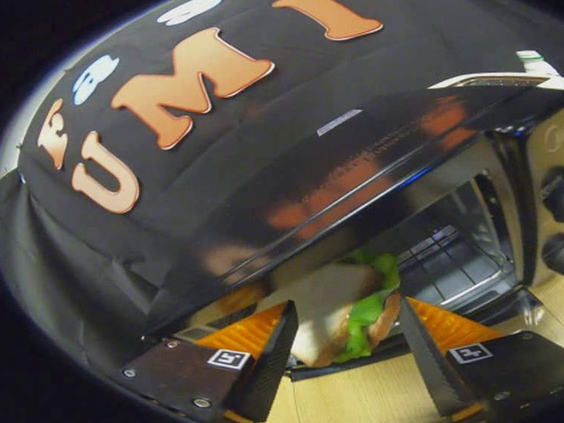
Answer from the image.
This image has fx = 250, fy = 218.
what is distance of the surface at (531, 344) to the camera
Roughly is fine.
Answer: 4 cm
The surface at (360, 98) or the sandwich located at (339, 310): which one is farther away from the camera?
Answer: The surface at (360, 98)
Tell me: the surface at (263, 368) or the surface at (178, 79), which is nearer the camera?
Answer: The surface at (263, 368)
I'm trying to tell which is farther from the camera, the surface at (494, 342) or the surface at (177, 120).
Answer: The surface at (177, 120)
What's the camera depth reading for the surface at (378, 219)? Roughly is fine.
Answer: 9 cm
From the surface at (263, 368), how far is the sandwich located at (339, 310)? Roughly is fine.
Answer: 9 cm
